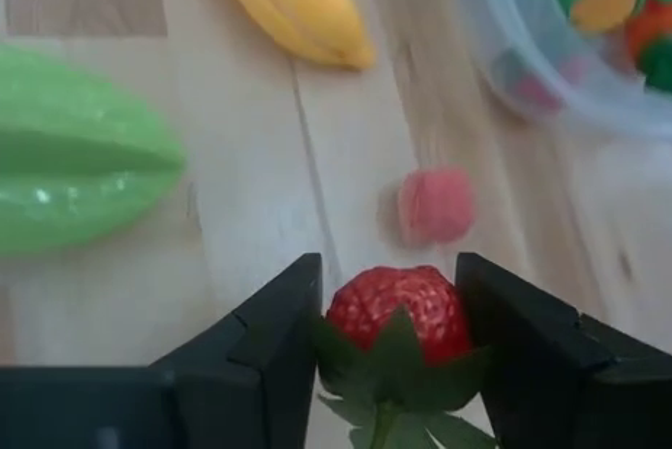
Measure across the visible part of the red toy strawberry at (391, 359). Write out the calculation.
Real size: about 3.1 cm
Edges: (320, 365), (486, 353)
Size in the image = sqrt((486 - 320)^2 + (365 - 353)^2) = 166 px
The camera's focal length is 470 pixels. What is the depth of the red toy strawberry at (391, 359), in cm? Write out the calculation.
Depth = focal length * real size / size in the image = 470 * 3.1 / 166 = 8.8 cm
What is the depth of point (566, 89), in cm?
17.4
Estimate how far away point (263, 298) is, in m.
0.08
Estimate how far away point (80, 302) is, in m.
0.13
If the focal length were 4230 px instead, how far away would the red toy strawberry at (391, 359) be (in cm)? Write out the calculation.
Depth = focal length * real size / size in the image = 4230 * 3.1 / 166 = 79.0 cm
